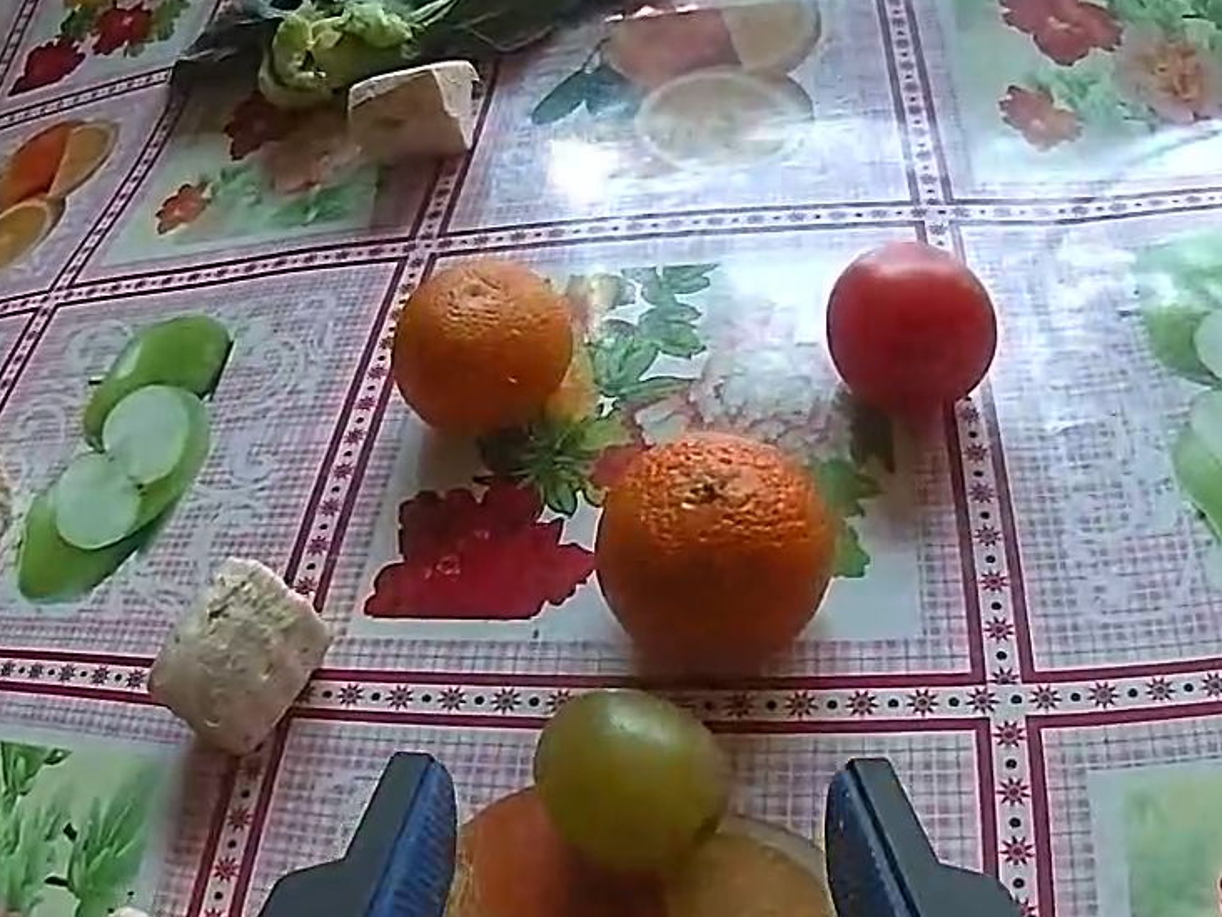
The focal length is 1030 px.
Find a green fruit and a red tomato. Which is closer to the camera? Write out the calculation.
Green fruit: at (630, 772), depth ≈ 13.2 cm
Red tomato: at (908, 313), depth ≈ 17.3 cm
Comparison: 13.2 < 17.3
Answer: green fruit
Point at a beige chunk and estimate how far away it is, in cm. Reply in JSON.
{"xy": [251, 645], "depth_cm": 15.8}
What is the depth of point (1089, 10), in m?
0.25
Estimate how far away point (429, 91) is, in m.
0.25
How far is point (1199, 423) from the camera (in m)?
0.17
